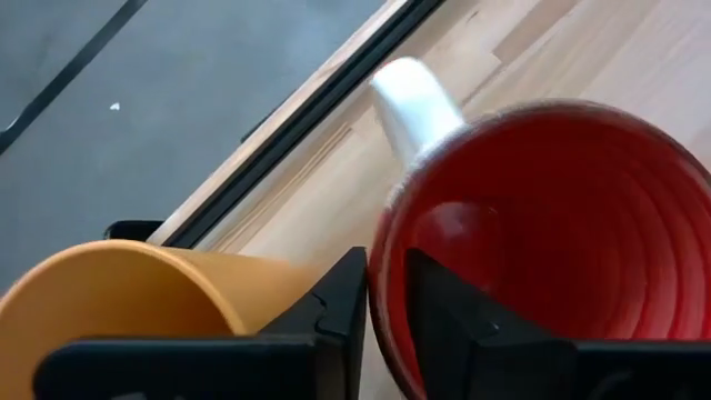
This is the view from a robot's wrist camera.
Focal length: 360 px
Query: Is the gripper more to the left than the red mug at <551, 195> is? Yes or no?
Result: yes
Query: left or right of the gripper, the handle at <420, 117>?
Result: I'm going with right.
Query: How much higher or lower than the tool line is the handle at <420, 117>, as seen by the wrist camera? (Unit: centimetres)
Result: The handle at <420, 117> is 3.9 cm up.
Query: How far in the gripper's pointing direction does the handle at <420, 117> lie beyond the fingertips? (Unit: centimetres)
Result: The handle at <420, 117> is 4.8 cm ahead.
